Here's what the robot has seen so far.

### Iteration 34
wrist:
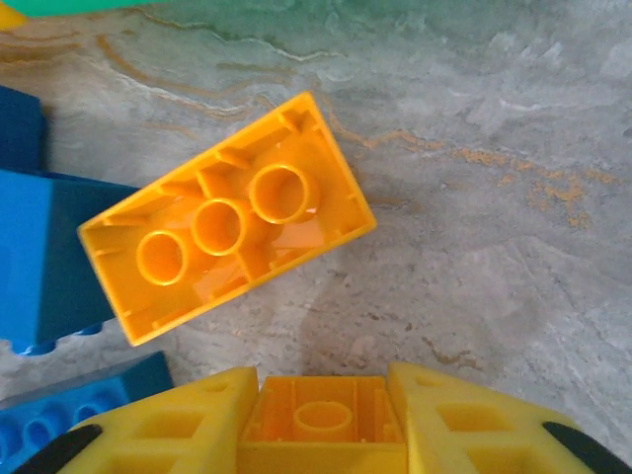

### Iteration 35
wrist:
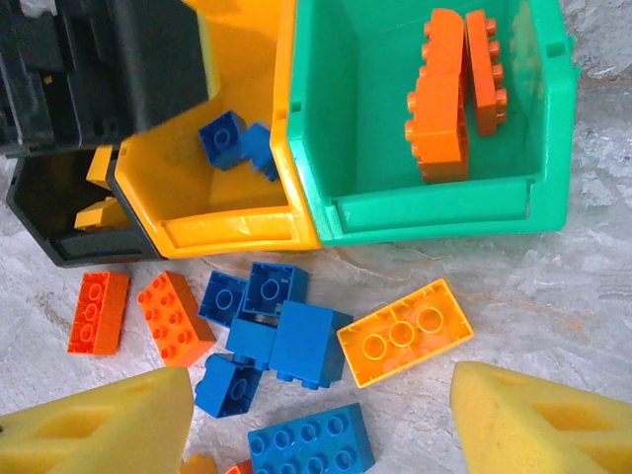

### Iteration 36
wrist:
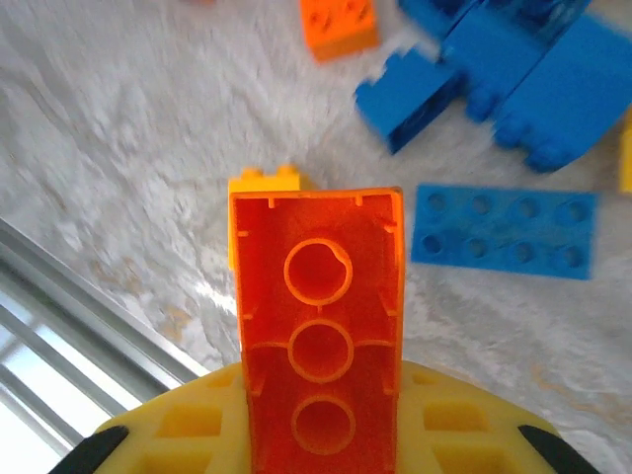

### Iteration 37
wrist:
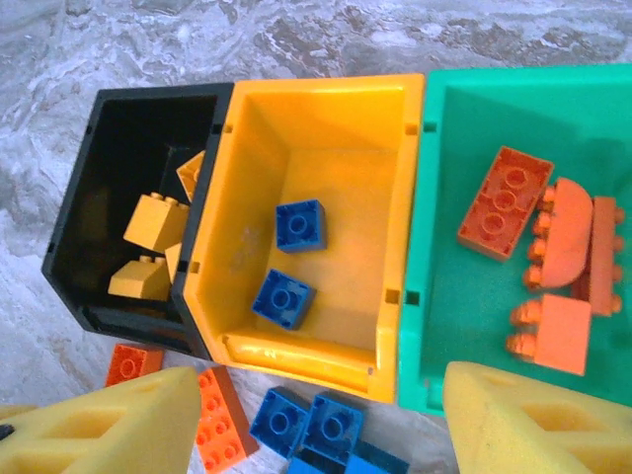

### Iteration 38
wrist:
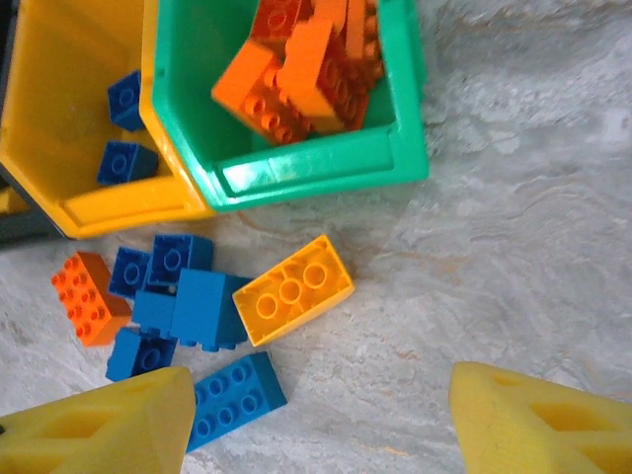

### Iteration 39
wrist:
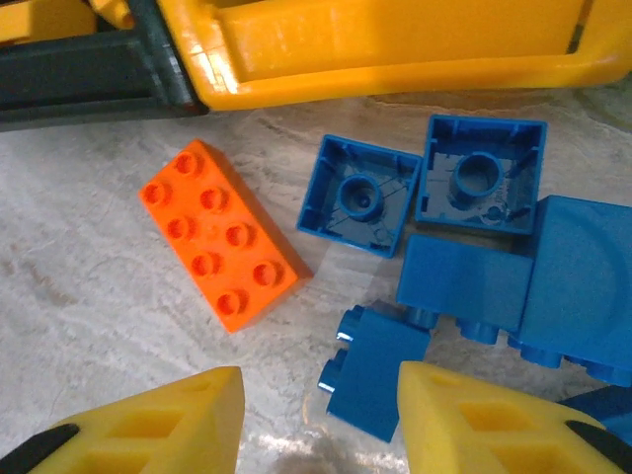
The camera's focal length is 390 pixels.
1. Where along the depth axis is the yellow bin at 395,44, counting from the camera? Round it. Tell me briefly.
Roughly 10 cm.
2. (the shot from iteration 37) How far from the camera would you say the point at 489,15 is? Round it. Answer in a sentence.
It's 29 cm away.
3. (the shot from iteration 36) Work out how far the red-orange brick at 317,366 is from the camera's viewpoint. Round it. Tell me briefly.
About 8 cm from the camera.
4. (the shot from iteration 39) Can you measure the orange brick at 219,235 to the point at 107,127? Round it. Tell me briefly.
Straight line: 9 cm.
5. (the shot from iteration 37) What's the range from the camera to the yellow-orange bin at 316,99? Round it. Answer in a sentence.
It's roughly 23 cm from the lens.
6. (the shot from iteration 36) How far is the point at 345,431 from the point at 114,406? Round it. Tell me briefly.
About 18 cm.
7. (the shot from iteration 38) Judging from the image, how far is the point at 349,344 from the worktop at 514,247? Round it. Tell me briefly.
About 10 cm.
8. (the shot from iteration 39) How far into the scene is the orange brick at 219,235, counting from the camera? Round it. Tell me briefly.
13 cm or so.
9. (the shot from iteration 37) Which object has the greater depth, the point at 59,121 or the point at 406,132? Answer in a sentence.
The point at 59,121 is further.
